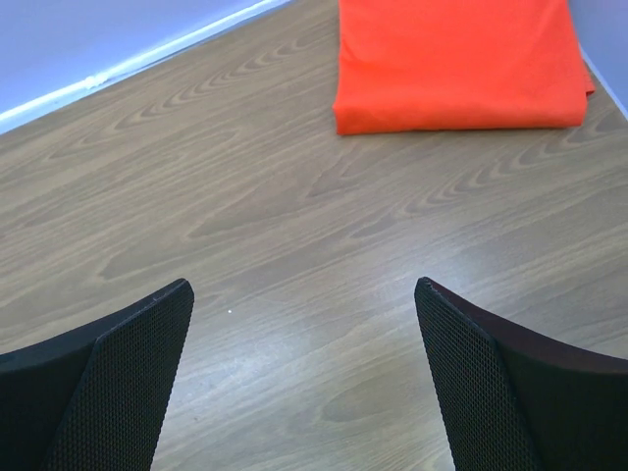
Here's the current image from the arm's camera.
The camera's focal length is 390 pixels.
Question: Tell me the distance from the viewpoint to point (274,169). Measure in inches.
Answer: Depth: 16.1 in.

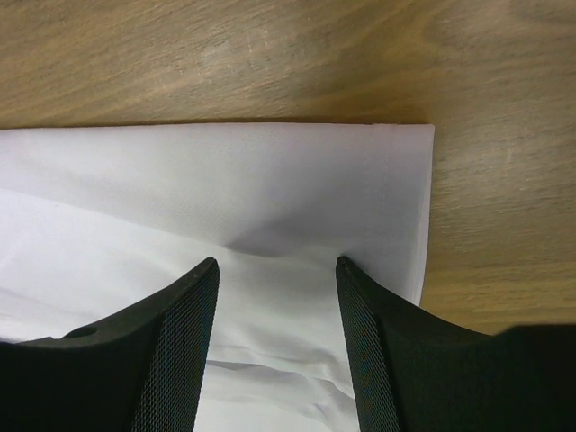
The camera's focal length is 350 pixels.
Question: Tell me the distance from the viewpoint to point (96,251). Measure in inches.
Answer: Depth: 7.2 in.

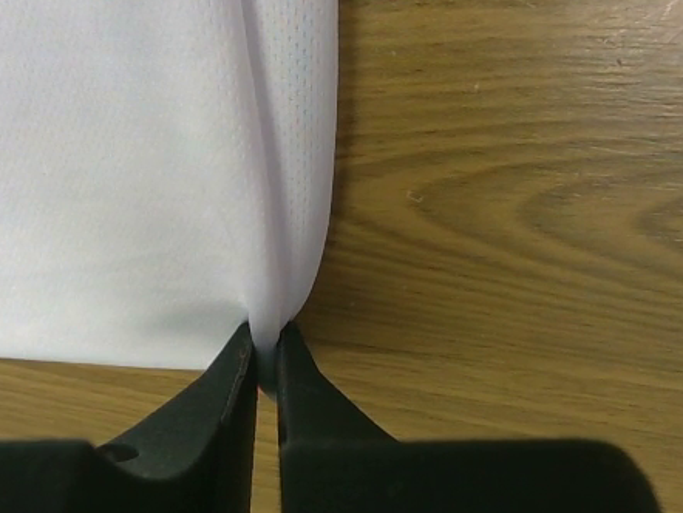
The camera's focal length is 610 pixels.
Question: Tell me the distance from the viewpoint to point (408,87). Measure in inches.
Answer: Depth: 4.1 in.

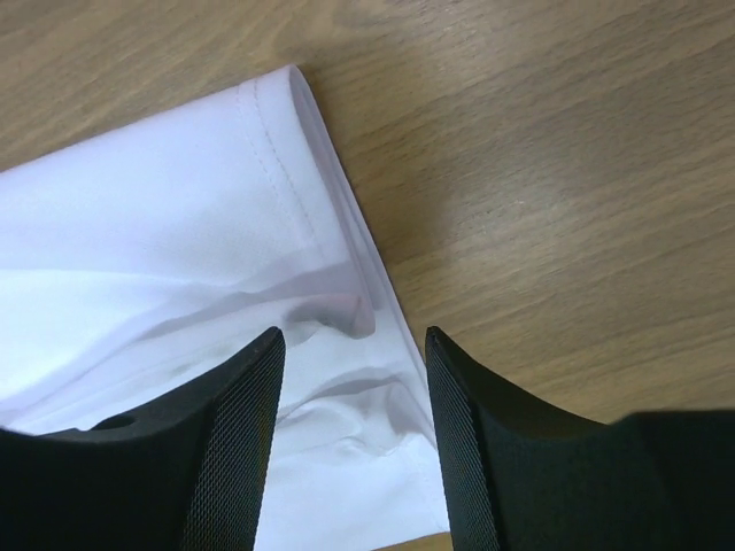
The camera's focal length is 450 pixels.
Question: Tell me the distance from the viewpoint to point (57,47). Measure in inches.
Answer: Depth: 6.0 in.

